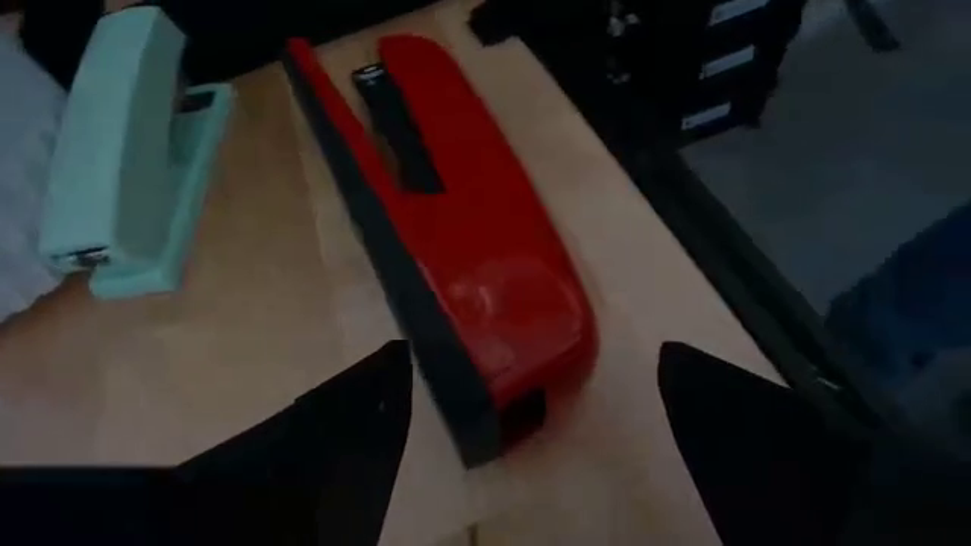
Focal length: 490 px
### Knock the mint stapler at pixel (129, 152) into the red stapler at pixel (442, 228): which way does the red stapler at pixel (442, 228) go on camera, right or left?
right

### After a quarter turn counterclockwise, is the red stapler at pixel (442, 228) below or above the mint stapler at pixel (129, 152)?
above

